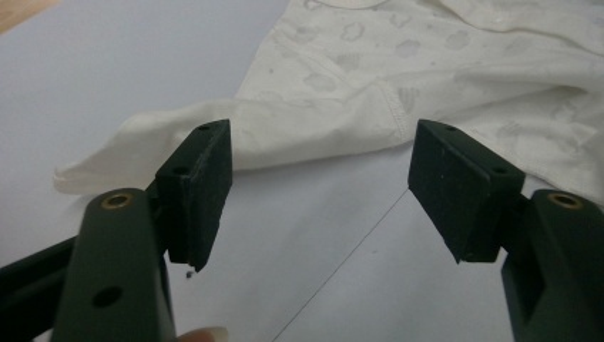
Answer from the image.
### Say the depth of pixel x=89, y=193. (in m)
0.174

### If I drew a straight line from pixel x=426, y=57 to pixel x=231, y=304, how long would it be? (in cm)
19.8

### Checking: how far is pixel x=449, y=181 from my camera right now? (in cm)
9.0

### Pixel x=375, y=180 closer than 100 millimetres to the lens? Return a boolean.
false

